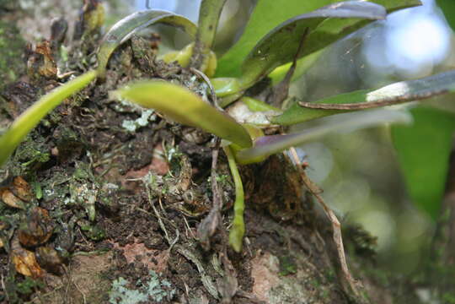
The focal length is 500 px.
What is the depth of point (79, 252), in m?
0.213
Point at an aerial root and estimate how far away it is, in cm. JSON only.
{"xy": [332, 220], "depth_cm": 23.1}
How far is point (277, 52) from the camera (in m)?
0.250
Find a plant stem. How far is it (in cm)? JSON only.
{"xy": [238, 204], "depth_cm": 21.3}
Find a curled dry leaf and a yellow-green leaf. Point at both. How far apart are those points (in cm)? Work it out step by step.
Curled dry leaf: at (24, 260), depth: about 20.1 cm
Yellow-green leaf: at (184, 108), depth: about 17.0 cm
Gap in the image plane: about 8.9 cm
Depth gap = 20.1 - 17.0 = 3.1 cm
Total distance = sqrt(gap in the image plane^2 + depth gap^2) = sqrt(8.9^2 + 3.1^2) = 9.4 cm
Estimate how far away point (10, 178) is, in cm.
21.0
